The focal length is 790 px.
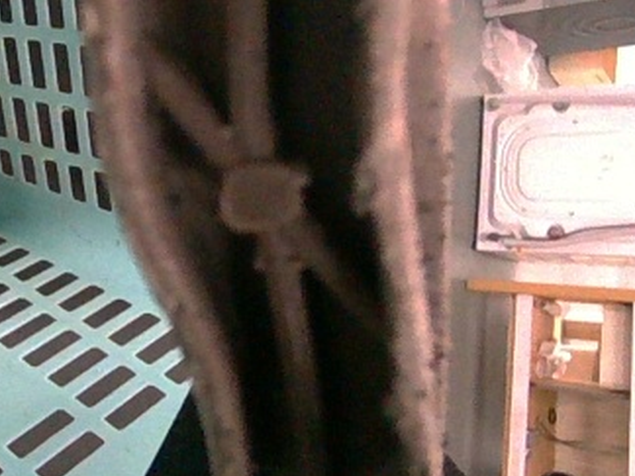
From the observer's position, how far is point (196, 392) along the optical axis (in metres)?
0.079

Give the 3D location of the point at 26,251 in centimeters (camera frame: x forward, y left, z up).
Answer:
(33.9, 13.1, -0.6)

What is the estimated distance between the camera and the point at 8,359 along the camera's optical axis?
11.04 inches

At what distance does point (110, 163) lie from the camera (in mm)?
78

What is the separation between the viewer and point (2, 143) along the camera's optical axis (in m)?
0.336

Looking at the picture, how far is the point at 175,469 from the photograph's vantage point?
0.086 meters

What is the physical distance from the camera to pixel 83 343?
291 mm

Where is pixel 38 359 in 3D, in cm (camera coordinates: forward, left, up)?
(28.2, 10.4, -4.5)

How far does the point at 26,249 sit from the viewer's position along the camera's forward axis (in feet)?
1.114

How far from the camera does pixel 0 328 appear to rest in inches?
11.59

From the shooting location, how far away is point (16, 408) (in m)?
0.261
